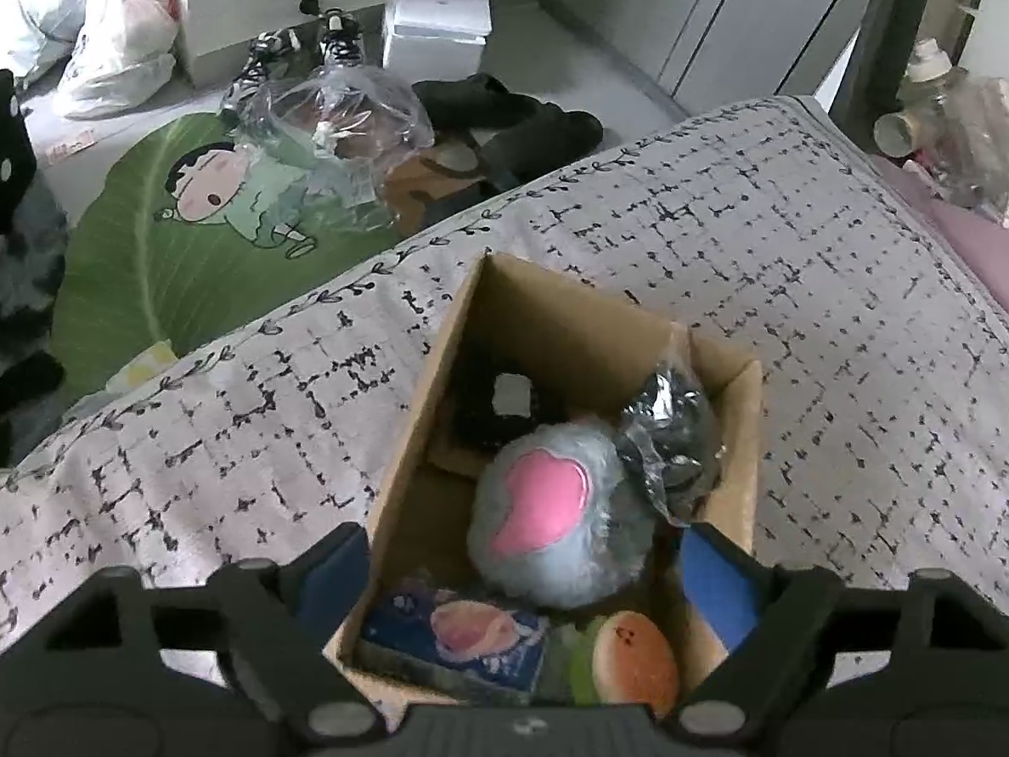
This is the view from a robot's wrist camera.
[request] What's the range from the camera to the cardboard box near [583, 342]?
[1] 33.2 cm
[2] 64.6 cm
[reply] 1
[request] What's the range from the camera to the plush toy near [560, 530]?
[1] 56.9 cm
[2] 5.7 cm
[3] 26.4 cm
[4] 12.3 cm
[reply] 3
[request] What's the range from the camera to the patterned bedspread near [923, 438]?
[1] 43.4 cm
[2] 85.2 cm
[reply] 1
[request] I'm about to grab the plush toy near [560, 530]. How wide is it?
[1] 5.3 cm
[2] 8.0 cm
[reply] 2
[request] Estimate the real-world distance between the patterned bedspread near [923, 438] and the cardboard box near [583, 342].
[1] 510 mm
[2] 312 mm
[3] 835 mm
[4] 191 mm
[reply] 2
